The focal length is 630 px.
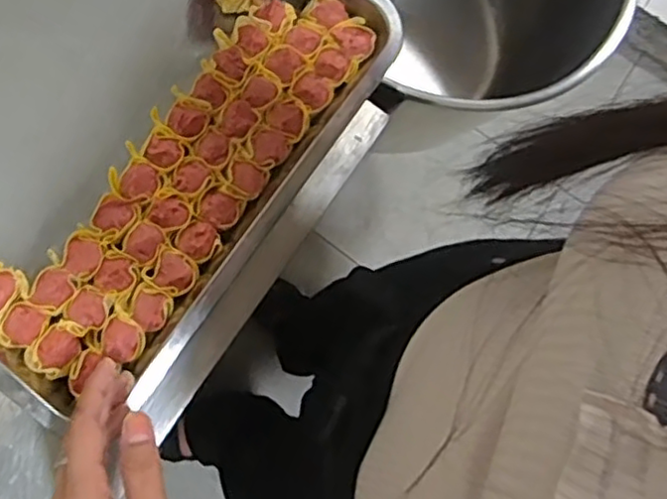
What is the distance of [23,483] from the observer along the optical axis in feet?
1.399

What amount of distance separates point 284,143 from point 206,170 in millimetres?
61

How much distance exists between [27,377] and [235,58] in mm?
272

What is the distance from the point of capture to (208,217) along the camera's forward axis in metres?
0.448

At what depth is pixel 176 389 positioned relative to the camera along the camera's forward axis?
463 mm

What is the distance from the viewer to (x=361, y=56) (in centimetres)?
49.7

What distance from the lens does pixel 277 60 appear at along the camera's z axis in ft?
1.556

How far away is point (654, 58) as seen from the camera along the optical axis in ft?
5.102

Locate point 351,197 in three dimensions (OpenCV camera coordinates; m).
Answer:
(0.025, -0.113, 1.355)

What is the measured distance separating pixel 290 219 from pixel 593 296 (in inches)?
12.12

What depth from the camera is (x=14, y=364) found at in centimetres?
40.2

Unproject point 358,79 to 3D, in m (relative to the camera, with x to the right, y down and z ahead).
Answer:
(0.017, -0.133, 0.496)

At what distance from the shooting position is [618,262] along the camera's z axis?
20.7 centimetres

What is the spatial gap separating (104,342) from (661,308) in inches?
13.06

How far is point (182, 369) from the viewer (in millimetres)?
467

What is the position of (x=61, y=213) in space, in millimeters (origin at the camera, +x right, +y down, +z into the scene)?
(-207, -25, 451)
